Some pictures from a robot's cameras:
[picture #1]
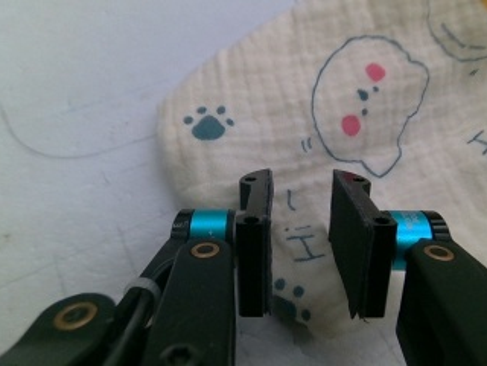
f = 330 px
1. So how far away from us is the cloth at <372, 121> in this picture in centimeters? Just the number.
11.5
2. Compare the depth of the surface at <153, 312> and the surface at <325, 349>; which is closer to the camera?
surface at <153, 312>
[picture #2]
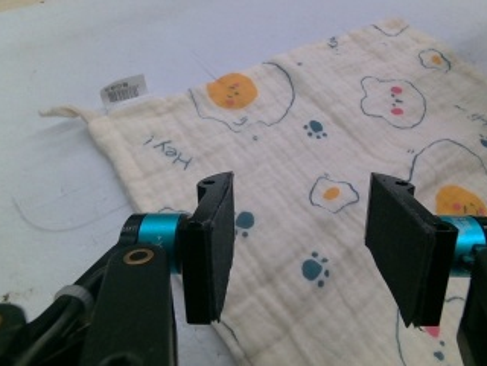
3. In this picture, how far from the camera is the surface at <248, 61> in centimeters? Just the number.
26.2
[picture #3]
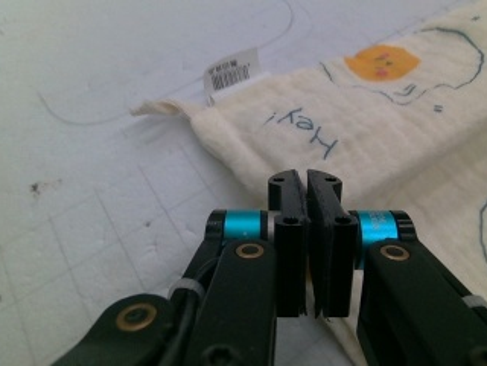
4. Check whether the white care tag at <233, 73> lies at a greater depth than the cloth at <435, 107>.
Yes
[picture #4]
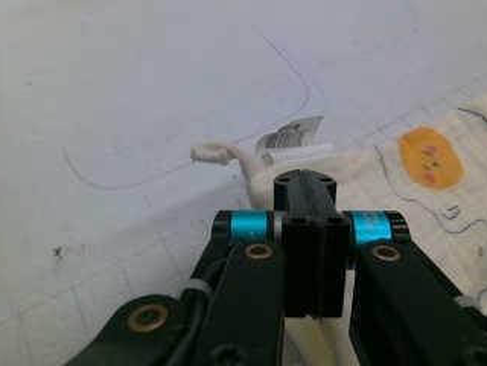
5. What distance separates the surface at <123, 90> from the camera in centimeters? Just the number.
20.1
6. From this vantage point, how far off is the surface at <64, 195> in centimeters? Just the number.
16.2
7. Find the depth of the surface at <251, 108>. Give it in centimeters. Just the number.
19.8
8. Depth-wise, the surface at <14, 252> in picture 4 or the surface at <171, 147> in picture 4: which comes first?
surface at <14, 252> in picture 4
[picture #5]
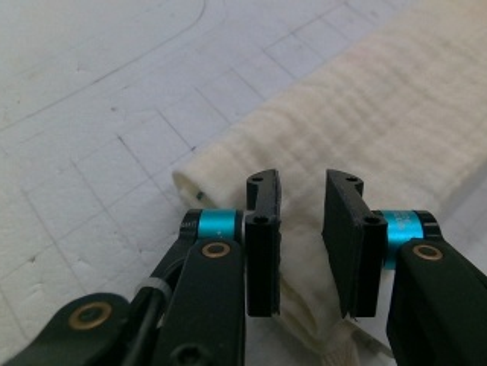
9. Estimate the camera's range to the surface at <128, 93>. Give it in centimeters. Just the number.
14.9
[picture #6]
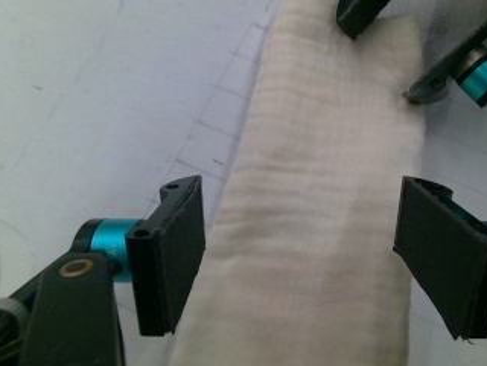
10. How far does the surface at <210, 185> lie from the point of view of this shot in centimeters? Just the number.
13.8
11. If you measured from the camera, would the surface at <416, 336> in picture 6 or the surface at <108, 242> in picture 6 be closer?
surface at <108, 242> in picture 6
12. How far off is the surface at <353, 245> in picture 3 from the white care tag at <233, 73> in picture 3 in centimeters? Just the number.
11.9
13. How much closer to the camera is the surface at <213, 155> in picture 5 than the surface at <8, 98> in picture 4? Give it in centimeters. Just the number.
8.9
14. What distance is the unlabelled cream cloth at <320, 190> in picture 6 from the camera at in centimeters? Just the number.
13.0
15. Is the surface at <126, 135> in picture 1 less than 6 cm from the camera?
No
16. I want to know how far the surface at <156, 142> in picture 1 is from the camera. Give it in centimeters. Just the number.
12.8
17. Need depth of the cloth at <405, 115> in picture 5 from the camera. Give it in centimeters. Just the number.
12.6
